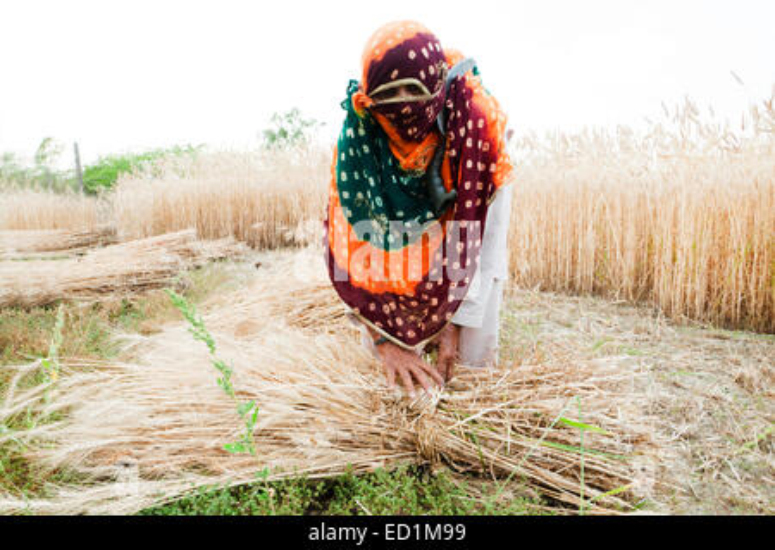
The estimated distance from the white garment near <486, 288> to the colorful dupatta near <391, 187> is 44 centimetres.
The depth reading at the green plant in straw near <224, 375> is 129 centimetres.
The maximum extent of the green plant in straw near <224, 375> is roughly 44 centimetres.
